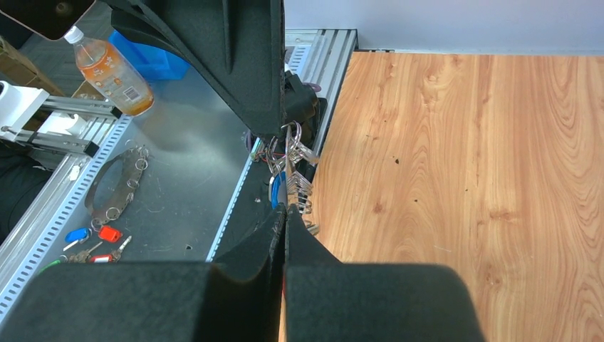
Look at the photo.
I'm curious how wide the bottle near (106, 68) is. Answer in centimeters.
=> About 8.6 cm.
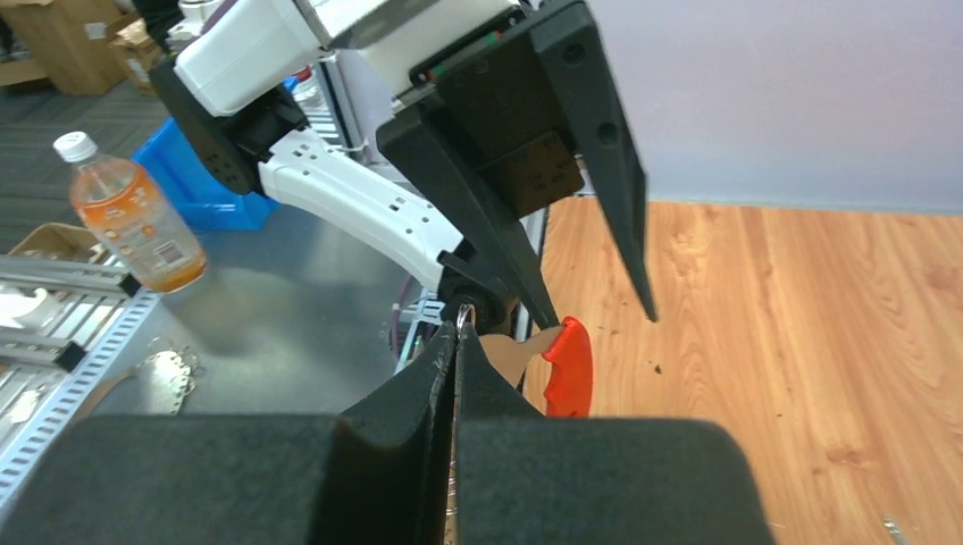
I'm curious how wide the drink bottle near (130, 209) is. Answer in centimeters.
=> About 8.2 cm.
